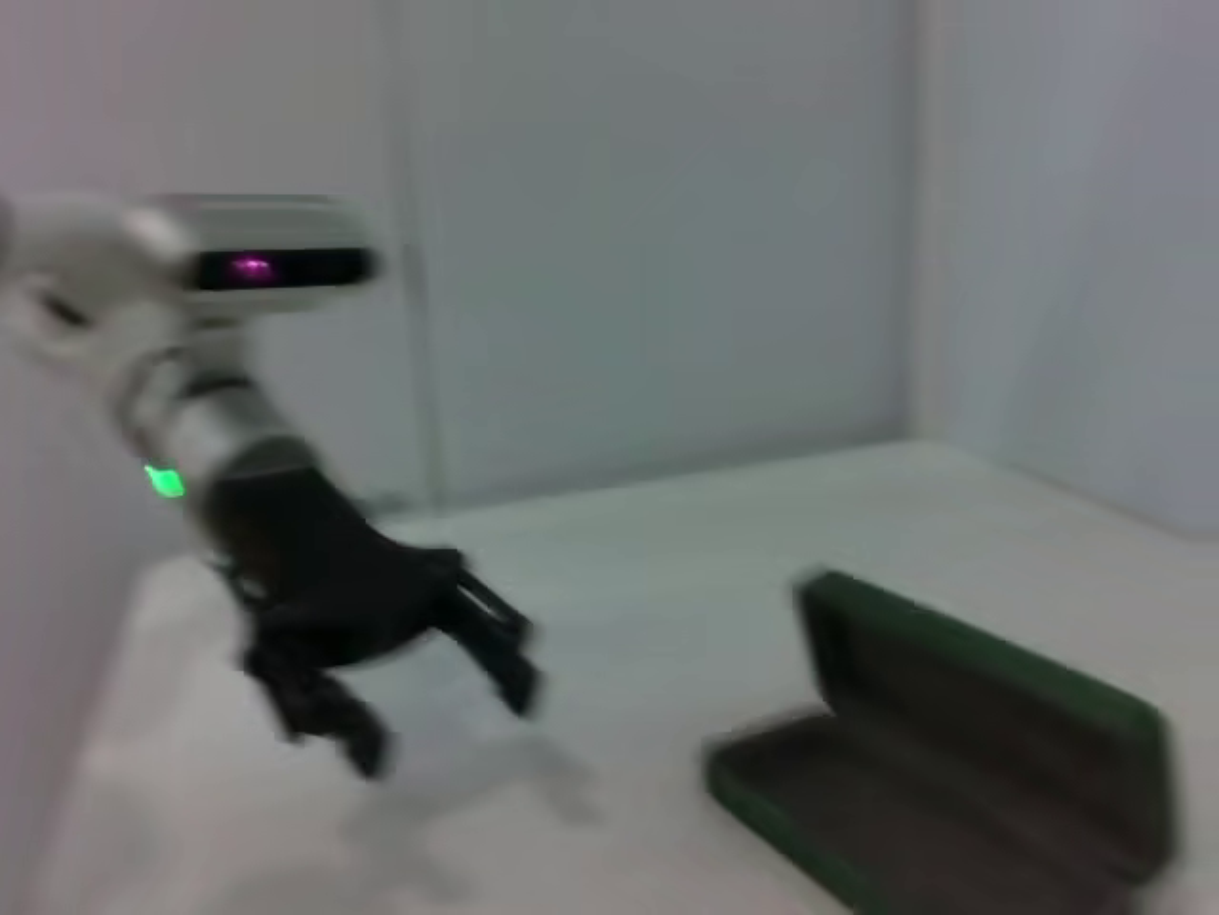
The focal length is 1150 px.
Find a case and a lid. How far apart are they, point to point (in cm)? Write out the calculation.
Case: at (972, 776), depth ~ 43.5 cm
Lid: at (1086, 744), depth ~ 37.5 cm
Offset across the image ~ 3.3 cm
Depth offset = 43.5 - 37.5 = 6.0 cm
Distance = sqrt(offset across the image**2 + depth offset**2) = sqrt(3.3**2 + 6.0**2) = 6.8 cm
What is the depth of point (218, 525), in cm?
42.2
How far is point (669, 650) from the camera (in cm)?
60.8
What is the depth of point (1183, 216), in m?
0.690
